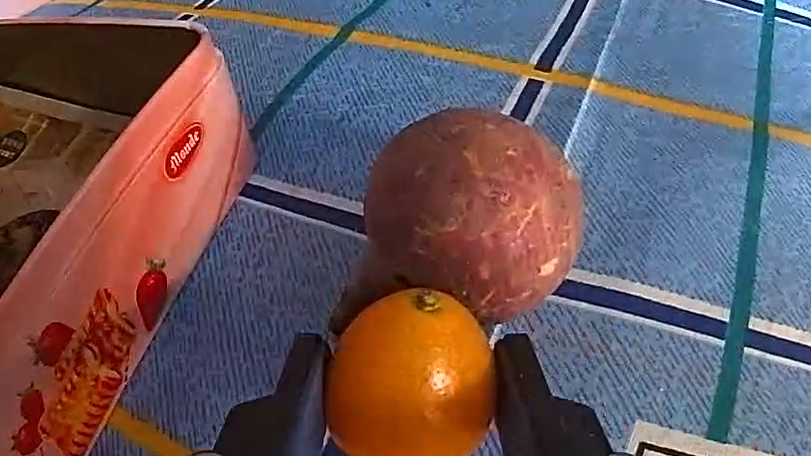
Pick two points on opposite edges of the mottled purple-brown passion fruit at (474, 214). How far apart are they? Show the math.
True size ≈ 4.5 cm
Opposite edges: (362, 213), (584, 216)
Size in pixels = √((584 − 362)² + (216 − 213)²) = 222 px
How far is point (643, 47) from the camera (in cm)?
21.0
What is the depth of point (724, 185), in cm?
16.3
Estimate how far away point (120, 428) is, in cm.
13.1
